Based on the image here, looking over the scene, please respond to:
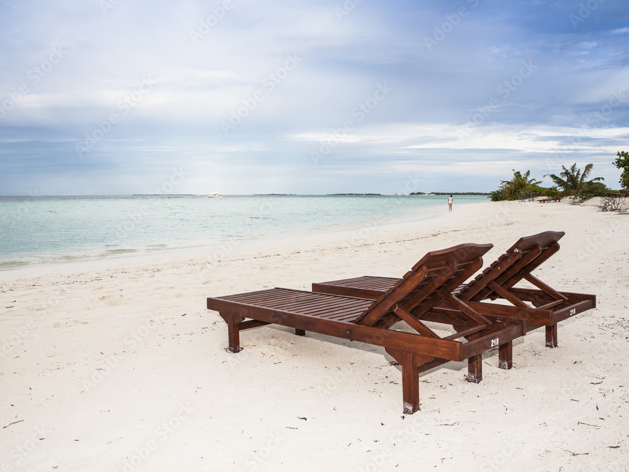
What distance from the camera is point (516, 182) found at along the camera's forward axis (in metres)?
57.0

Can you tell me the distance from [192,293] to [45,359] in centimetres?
302

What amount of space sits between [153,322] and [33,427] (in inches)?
100

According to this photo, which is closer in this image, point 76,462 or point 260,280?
point 76,462

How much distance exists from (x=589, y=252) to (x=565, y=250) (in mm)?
531

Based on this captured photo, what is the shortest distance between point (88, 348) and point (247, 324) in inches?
66.2

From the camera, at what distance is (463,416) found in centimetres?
316

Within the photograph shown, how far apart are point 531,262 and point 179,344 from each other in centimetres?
365

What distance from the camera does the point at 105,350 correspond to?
4.61m

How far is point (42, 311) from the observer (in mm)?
6323

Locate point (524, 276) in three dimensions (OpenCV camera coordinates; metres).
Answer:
(2.02, 0.39, 4.46)

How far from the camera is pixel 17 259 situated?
1379cm

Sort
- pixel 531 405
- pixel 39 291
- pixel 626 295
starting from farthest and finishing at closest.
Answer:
pixel 39 291, pixel 626 295, pixel 531 405

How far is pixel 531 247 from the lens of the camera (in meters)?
4.21

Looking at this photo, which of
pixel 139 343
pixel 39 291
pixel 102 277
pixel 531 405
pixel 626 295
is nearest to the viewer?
pixel 531 405

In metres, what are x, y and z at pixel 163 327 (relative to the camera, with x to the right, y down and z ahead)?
(-1.79, 1.09, 5.37)

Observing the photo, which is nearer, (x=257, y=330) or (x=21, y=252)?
(x=257, y=330)

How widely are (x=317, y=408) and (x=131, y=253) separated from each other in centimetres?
1284

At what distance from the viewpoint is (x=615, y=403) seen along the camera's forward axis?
3.27m

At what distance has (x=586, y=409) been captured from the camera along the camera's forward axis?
3199mm

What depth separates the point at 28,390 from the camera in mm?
3675

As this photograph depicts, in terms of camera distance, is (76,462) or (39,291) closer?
(76,462)

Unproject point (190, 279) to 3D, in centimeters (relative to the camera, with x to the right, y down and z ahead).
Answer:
(-233, 83, 854)
